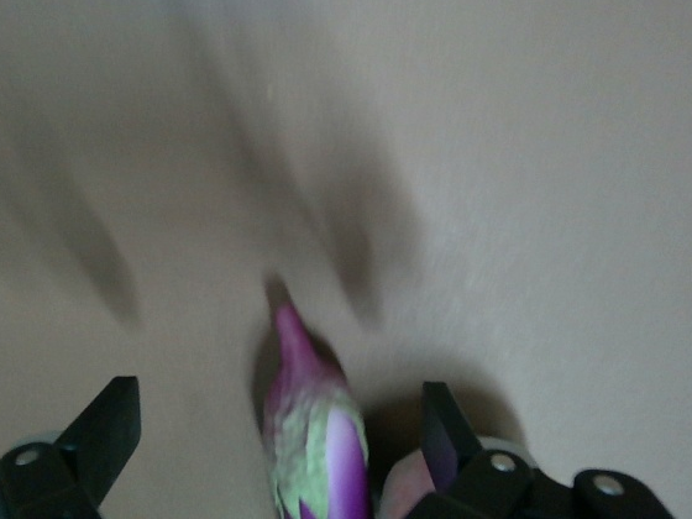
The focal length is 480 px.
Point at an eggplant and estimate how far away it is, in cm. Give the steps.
Position in the image: (314, 421)
Edge pixels: (263, 413), (358, 408)
Apparent span = sqrt((358 - 263)^2 + (413 - 408)^2) = 95 px
Real span: about 3.5 cm
Distance = focal length * real span / apparent span = 480 * 3.5 / 95 = 17.7 cm
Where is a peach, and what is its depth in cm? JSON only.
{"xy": [405, 488], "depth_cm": 17.1}
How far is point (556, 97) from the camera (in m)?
0.160
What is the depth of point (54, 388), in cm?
19.0
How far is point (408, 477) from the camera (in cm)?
17.5
